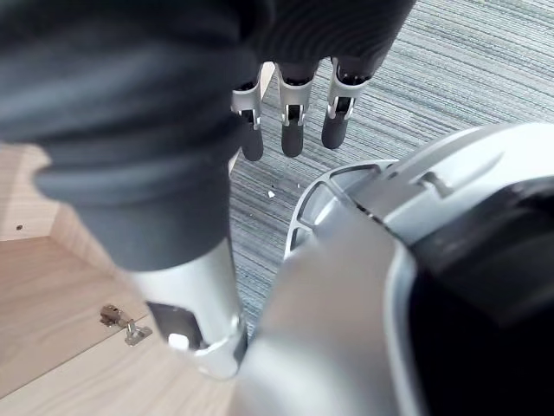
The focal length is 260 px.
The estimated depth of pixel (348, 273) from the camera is 6.8 cm.
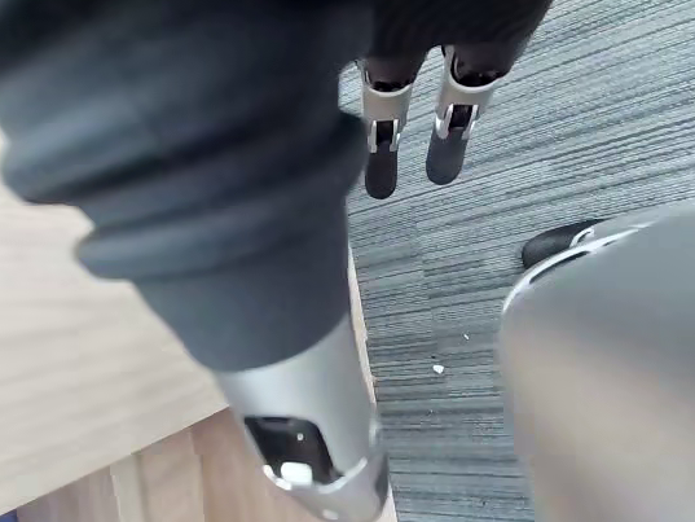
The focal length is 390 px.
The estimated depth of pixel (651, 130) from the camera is 52.0 cm.
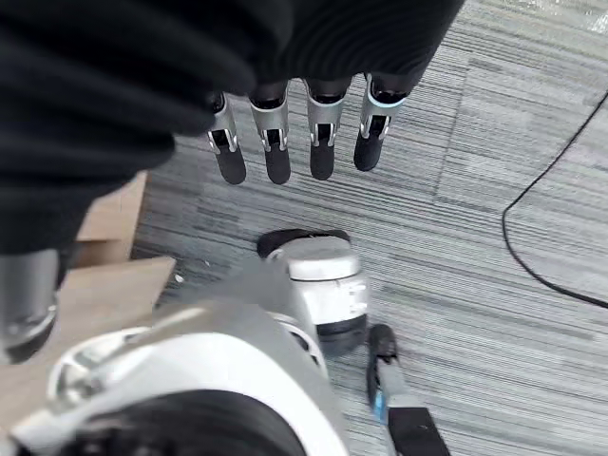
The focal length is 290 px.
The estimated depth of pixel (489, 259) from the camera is 57.6 cm.
